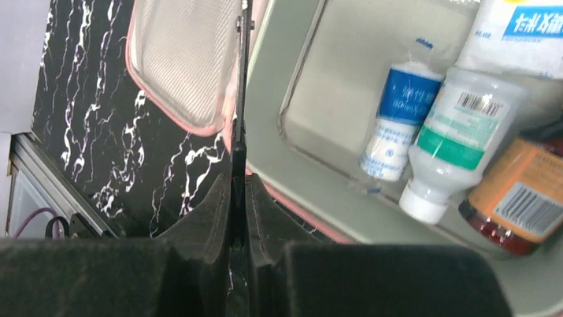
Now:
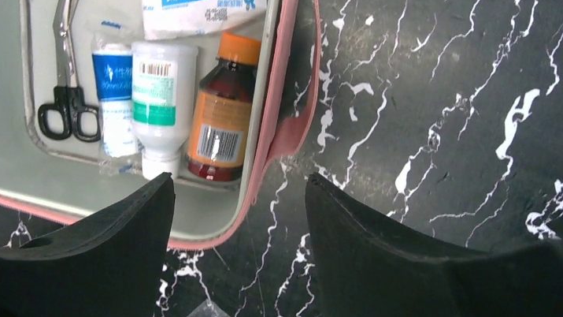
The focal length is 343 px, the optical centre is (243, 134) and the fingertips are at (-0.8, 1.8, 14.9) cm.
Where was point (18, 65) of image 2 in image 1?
[295, 58]
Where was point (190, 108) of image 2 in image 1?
[494, 155]
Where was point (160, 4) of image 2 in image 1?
[501, 33]
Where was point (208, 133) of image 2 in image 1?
[523, 195]
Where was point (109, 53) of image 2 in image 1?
[413, 72]
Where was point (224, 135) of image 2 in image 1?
[548, 204]
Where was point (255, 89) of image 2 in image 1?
out of view
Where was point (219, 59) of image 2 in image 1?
out of view
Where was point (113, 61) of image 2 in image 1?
[417, 81]
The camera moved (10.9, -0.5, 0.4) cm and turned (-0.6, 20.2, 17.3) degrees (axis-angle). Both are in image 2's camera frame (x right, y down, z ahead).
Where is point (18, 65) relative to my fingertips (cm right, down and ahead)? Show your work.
In image 1: (295, 58)
Lens distortion: small
Without the rotation = (295, 58) rotated by (0.6, -20.2, -17.3) degrees = (148, 59)
Disparity in x = 148 − 18 = 130 px
Pixels from centre = 148 − 243 = -95 px
Depth = (focal length × move right − pixels from centre × move ahead) / disparity = (343 × 10.9 − (-95) × 0.4) / 130 = (3738.7 − (-38)) / 130 = 3776.7 / 130 = 29.1 cm
Right of the camera ≈ -19.3 cm
Down from the camera ≈ -6.0 cm
From the fingertips = (right, down, depth) − fingertips = (-19.3, -6.0, 29.1) − (-0.8, 1.8, 14.9) = (-18.5, -7.8, 14.2) cm
Is that point where the fingertips would close? no
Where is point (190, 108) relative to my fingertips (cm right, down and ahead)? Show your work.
In image 1: (494, 155)
Lens distortion: small
Without the rotation = (494, 155) rotated by (0.6, -20.2, -17.3) degrees = (338, 101)
Disparity in x = 338 − 190 = 148 px
Pixels from centre = 338 − 243 = 95 px
Depth = (focal length × move right − pixels from centre × move ahead) / disparity = (343 × 10.9 − 95 × 0.4) / 148 = (3738.7 − 38) / 148 = 3700.7 / 148 = 25.0 cm
Right of the camera = (x − centre x) × depth / focal length = (190 − 243) × 25.0 / 343 = -3.9 cm
Down from the camera = (y − centre y) × depth / focal length = (108 − 134) × 25.0 / 343 = -1.9 cm
From the fingertips = (right, down, depth) − fingertips = (-3.9, -1.9, 25.0) − (-0.8, 1.8, 14.9) = (-3.1, -3.7, 10.1) cm
Is that point where the fingertips would close? no
